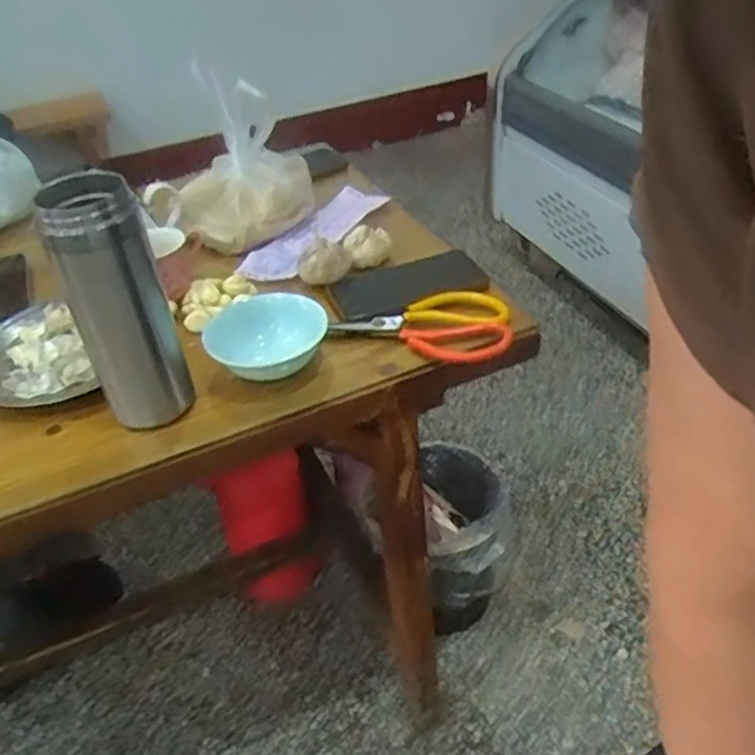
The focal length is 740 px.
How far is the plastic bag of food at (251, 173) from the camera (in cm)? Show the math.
Opposite edges: (240, 78), (238, 254)
Real size ≈ 21.2 cm
Apparent size = sqrt((240 - 238)^2 + (254 - 78)^2) = 176 px
Distance = focal length * real size / apparent size = 740 * 21.2 / 176 = 89.1 cm
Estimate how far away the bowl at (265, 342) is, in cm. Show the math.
Opposite edges: (201, 334), (326, 334)
Real size ≈ 12.0 cm
Apparent size = 326 - 201 = 125 px
Distance = focal length * real size / apparent size = 740 * 12.0 / 125 = 71.0 cm
